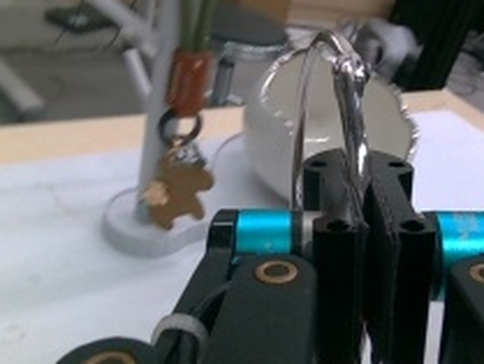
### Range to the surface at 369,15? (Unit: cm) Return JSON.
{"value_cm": 334.8}

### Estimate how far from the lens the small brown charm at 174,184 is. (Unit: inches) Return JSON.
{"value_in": 12.5}

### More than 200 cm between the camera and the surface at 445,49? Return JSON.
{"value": false}

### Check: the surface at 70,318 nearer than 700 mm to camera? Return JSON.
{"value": true}

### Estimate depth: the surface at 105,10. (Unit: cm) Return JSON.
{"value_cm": 25.1}

